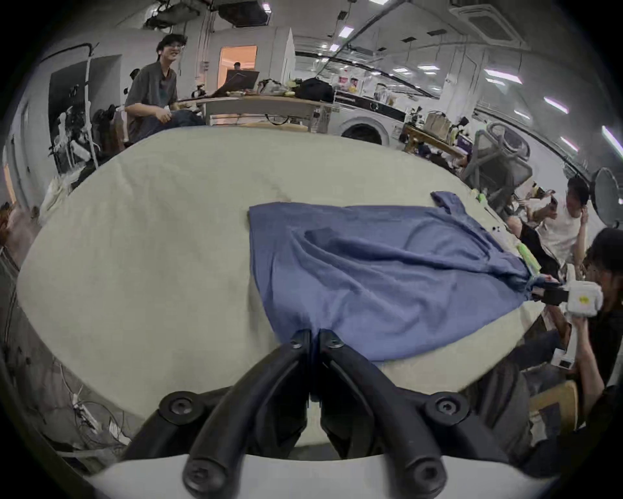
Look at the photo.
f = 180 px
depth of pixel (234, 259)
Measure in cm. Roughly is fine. The z-distance from the camera to pixel (234, 259) is 22 cm.
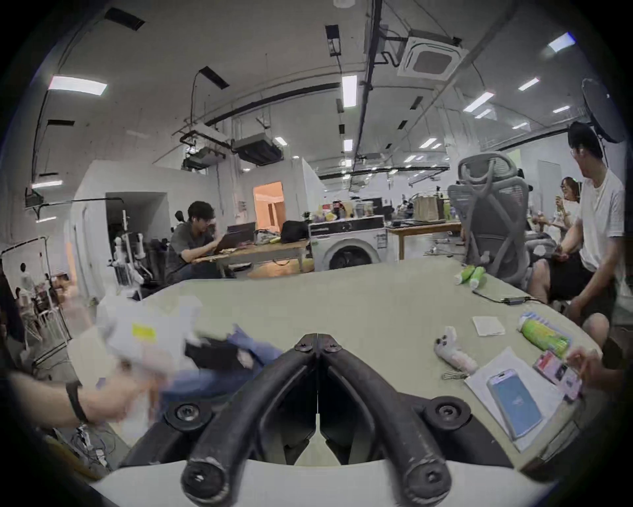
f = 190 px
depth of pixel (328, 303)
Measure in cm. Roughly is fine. The z-distance from the camera to pixel (328, 303) is 71 cm.
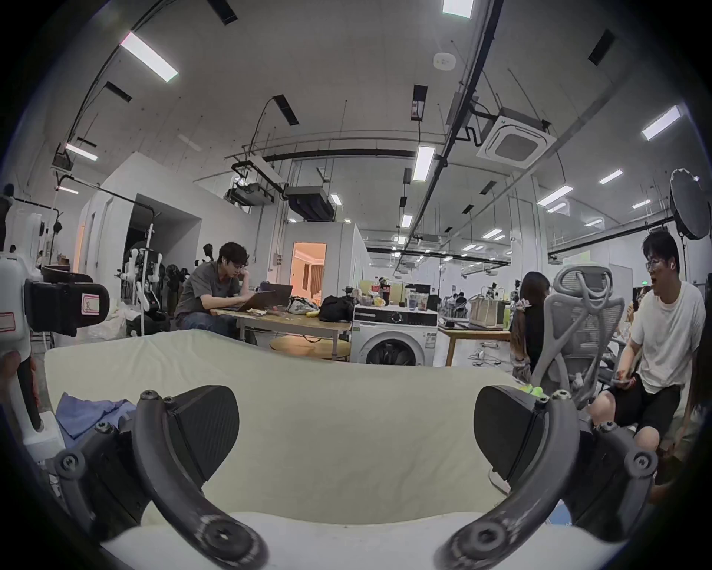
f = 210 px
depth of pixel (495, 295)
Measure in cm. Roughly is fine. The z-distance from the camera to pixel (495, 295) is 557 cm.
